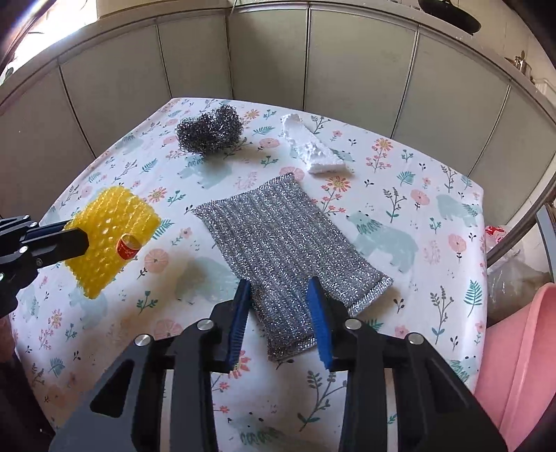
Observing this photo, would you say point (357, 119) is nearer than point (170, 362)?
No

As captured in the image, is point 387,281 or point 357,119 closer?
point 387,281

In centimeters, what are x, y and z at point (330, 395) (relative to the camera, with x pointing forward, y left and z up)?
(9.4, -3.0, -9.5)

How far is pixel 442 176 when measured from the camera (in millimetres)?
191

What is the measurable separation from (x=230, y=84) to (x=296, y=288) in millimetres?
1095

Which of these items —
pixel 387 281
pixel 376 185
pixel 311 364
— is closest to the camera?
pixel 311 364

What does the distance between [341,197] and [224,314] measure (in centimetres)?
13.8

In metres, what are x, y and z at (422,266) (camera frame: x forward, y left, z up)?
(0.140, -0.115, -0.029)

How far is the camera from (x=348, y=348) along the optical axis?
6.6 centimetres

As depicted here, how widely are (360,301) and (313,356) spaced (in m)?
0.045

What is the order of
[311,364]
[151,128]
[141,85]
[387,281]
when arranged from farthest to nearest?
[141,85] > [151,128] > [387,281] > [311,364]

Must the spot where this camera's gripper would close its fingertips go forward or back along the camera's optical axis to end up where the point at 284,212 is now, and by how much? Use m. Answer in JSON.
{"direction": "forward", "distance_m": 0.036}

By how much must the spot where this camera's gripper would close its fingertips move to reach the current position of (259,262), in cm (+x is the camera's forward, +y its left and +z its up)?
(1.2, 1.3, 1.5)

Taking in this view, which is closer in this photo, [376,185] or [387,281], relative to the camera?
[387,281]

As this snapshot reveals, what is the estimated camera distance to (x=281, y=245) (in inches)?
5.86

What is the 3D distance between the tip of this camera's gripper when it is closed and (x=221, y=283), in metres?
0.040

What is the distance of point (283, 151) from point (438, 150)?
81.4cm

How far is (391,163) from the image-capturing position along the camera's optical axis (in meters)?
0.206

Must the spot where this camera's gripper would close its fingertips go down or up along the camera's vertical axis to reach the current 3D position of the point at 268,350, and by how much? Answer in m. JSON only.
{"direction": "down", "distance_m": 0.034}

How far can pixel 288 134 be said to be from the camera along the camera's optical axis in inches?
8.69

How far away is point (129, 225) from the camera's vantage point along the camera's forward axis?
112 millimetres

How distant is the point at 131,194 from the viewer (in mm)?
121

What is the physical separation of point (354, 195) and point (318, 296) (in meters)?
0.114

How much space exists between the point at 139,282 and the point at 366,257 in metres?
0.172

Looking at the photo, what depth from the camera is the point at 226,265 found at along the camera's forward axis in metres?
0.145

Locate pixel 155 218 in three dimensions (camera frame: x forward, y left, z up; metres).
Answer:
(0.121, 0.078, 0.008)

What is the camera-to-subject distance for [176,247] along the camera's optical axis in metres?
0.152
